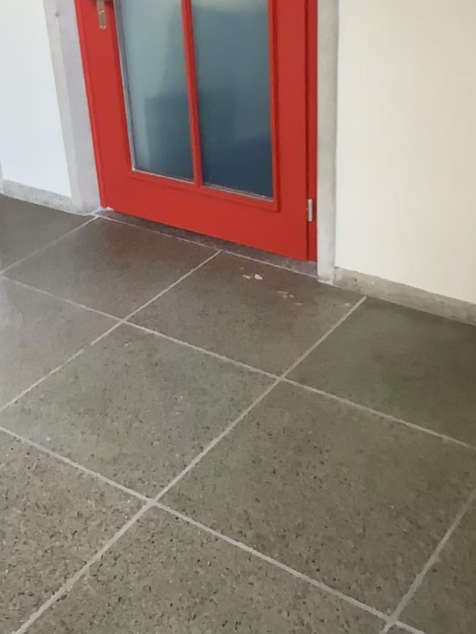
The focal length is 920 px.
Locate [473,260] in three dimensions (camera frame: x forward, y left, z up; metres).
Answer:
(3.19, -0.81, 0.19)

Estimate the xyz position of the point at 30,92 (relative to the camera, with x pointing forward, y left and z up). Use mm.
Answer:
(4045, 930, 1004)

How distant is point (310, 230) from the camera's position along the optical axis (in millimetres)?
3583

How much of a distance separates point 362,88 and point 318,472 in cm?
132

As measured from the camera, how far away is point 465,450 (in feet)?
8.92

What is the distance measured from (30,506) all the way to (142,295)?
3.79ft

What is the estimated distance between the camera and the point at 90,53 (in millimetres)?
3794

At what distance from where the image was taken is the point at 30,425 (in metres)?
2.90

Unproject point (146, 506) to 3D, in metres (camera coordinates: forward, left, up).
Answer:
(2.58, 0.25, -0.52)

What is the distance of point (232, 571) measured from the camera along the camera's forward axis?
237 cm

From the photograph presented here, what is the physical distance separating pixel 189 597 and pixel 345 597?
379mm

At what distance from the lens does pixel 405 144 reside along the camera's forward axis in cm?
313

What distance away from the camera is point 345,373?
3068 millimetres

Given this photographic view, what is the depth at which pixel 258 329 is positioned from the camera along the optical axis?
3.31 m

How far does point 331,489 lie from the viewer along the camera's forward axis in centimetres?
261
